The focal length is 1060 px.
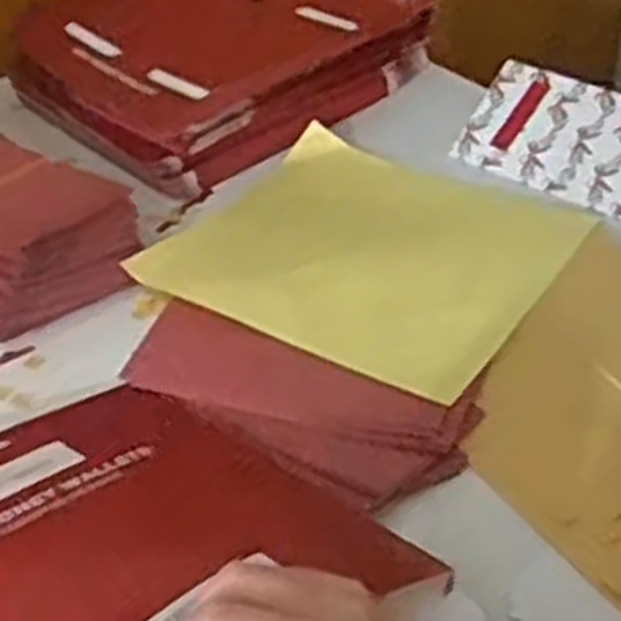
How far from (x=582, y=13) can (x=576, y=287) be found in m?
1.069

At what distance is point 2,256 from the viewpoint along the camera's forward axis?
2.030ft

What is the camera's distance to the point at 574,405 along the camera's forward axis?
568 mm

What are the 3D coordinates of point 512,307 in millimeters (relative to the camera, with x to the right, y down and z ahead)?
(120, -2, 627)

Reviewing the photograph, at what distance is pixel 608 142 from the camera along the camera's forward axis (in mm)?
731

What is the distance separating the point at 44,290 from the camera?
0.623m

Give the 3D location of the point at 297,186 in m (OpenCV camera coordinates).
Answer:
(-0.008, -0.083, 0.738)

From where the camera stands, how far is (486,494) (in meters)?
0.531

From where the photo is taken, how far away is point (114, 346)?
621 millimetres

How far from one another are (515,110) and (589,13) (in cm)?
90.3

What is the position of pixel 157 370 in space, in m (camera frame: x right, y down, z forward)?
(-0.084, 0.034, 0.593)

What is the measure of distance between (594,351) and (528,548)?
14.3cm

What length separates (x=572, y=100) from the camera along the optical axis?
754mm

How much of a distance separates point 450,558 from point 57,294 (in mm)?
278

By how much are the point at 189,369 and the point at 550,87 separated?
1.143 ft

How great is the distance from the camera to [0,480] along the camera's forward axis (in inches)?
19.65

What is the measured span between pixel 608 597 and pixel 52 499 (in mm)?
258

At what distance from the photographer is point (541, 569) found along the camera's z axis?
48.2 cm
